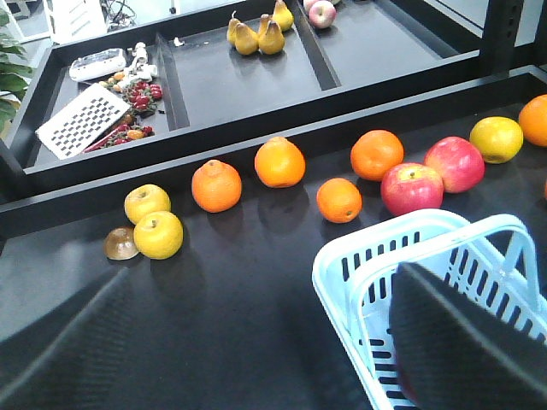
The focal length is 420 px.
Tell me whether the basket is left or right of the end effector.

Right, no doubt.

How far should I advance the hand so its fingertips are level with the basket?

311 mm forward.

